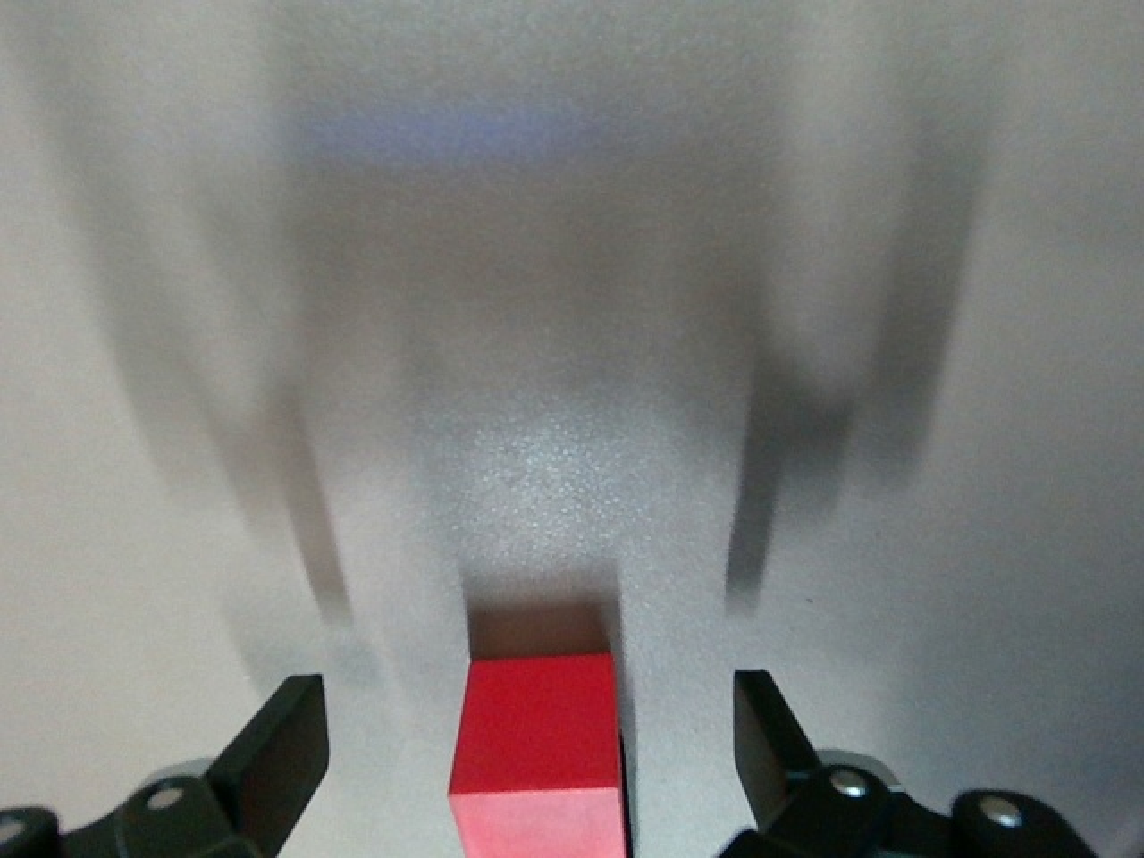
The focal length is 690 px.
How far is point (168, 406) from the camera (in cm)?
13.3
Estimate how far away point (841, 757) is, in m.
0.182
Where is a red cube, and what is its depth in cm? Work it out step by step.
Pixel: (538, 773)
Edge pixels: (456, 756), (619, 756)
Size in the image = 619 - 456 = 163 px
Real size ~ 3.4 cm
Depth = focal length * real size / size in the image = 690 * 3.4 / 163 = 14.4 cm
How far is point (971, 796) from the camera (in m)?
0.100
